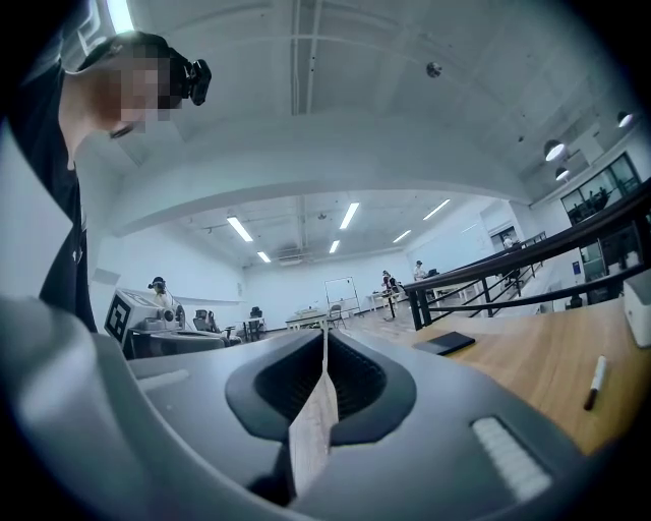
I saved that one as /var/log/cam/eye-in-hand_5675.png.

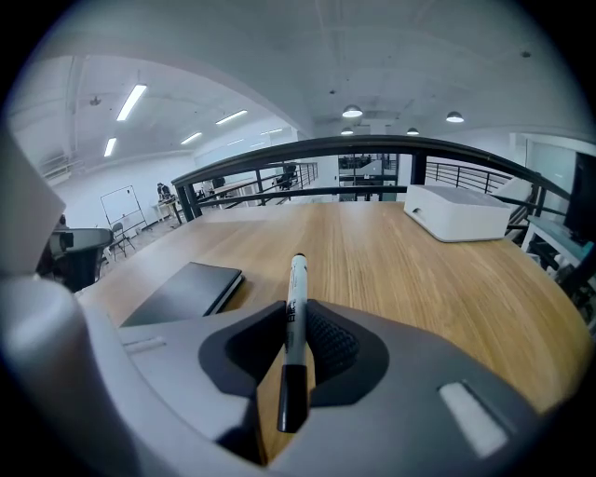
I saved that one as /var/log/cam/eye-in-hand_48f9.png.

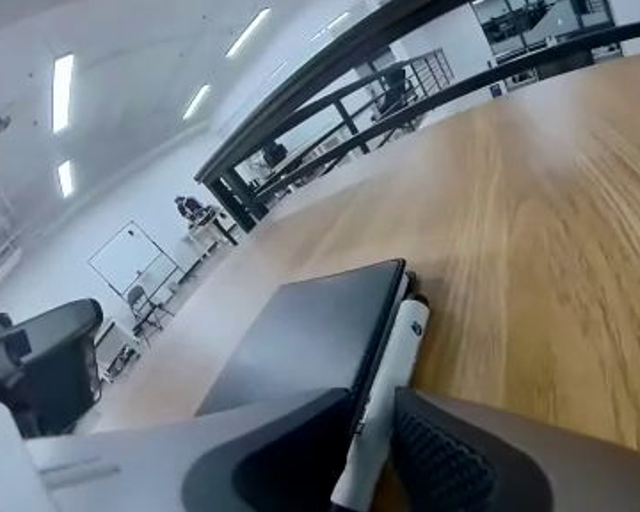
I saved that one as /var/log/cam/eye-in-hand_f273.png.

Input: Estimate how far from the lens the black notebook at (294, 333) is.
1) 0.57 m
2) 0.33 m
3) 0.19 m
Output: 3)
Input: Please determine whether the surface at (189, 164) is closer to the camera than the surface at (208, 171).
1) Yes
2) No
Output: 2)
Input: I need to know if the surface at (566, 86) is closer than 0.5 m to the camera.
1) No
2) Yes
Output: 2)
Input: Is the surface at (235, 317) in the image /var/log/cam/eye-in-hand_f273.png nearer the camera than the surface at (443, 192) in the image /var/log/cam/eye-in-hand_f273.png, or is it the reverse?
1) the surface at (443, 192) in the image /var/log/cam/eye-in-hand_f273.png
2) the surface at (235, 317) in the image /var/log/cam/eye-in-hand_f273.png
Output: 1)
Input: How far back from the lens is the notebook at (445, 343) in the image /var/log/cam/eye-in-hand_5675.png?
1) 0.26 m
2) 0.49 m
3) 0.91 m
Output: 2)
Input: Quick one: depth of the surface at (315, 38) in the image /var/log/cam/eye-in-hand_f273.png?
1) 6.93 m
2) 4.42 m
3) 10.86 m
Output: 2)
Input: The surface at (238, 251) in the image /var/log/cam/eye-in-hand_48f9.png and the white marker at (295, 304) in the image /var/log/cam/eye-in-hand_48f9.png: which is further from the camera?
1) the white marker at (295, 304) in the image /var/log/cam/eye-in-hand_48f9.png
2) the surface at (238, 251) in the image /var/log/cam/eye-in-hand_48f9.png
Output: 2)
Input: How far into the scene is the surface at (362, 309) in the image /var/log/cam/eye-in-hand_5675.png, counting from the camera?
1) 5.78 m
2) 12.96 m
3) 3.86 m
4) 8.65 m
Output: 1)
